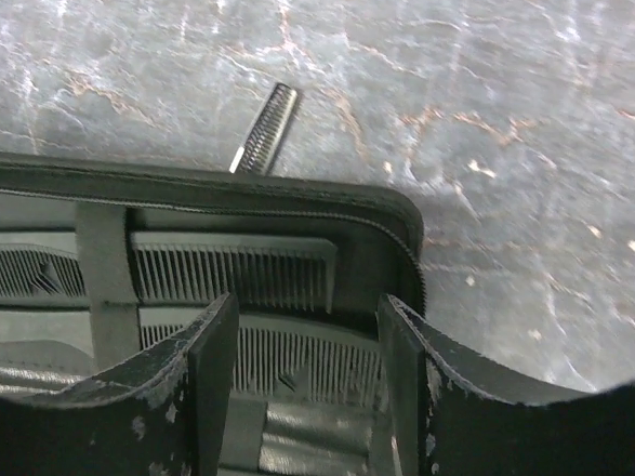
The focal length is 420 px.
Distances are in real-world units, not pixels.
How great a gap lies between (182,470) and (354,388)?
9.0 centimetres

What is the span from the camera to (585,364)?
0.152 metres

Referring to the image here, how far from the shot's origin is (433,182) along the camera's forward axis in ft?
0.525

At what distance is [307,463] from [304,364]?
0.048 m

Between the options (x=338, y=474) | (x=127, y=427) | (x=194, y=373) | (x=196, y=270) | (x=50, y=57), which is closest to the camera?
(x=127, y=427)

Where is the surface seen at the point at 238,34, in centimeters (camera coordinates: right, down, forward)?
(-3.2, -8.3, 17.4)

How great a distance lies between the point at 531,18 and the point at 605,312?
106 mm

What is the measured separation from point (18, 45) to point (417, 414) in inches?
9.26

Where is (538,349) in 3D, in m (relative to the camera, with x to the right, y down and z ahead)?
(0.082, 0.042, 0.156)

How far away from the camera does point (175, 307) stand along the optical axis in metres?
0.156

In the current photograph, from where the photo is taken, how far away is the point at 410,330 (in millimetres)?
109

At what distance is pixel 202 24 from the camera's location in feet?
0.581

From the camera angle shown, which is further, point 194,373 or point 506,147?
point 506,147

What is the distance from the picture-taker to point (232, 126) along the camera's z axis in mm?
177

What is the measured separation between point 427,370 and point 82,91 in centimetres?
19.3

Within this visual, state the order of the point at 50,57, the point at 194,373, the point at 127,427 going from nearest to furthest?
the point at 127,427
the point at 194,373
the point at 50,57

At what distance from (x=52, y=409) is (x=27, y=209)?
13.2 cm

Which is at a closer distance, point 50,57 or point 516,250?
point 516,250

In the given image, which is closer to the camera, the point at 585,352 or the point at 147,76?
the point at 585,352

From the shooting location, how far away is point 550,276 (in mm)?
153

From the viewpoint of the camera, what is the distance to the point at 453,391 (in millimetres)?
73

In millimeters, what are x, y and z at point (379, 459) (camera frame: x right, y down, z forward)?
(25, 89, 168)

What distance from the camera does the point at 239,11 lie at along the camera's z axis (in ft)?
0.567
